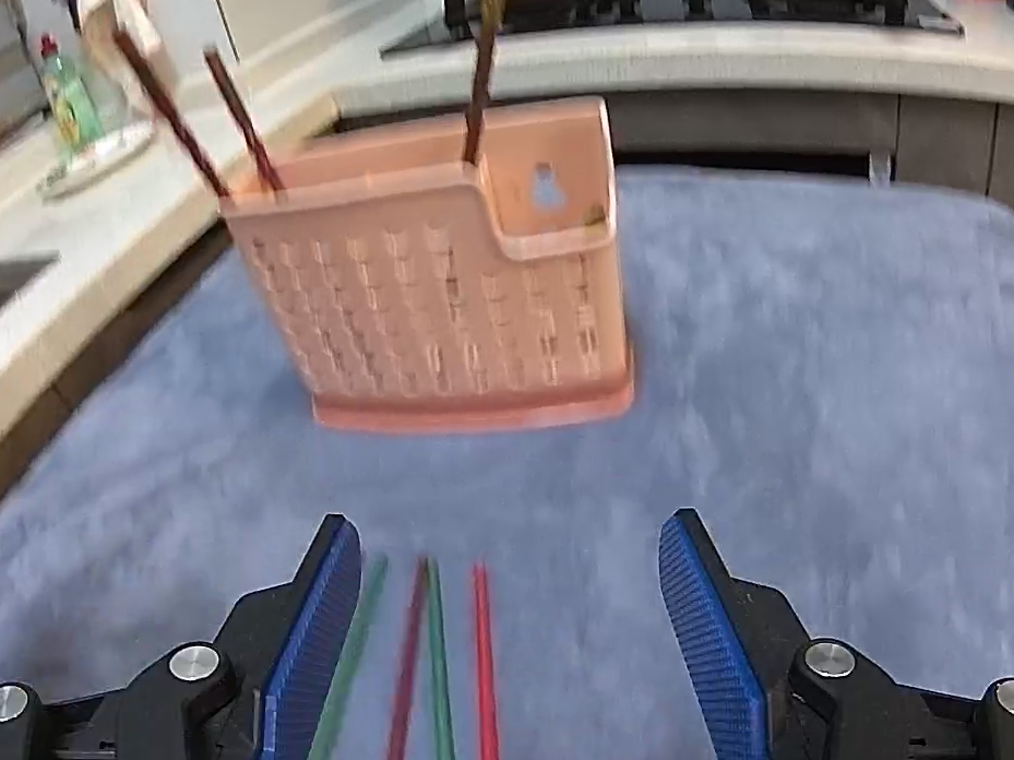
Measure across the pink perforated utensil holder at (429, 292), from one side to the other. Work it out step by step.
Actual size ≈ 16.2 cm
Edge pixels: (411, 123), (442, 430)
Size in the image = √((442 − 411)² + (430 − 123)²) = 309 px
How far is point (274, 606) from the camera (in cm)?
8.8
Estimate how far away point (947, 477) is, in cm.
27.0
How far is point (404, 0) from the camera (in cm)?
116.8
